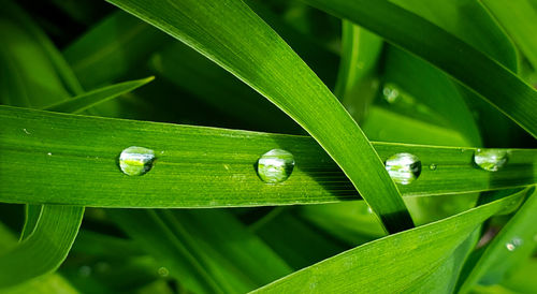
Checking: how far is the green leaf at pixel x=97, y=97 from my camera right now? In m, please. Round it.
roughly 0.08 metres
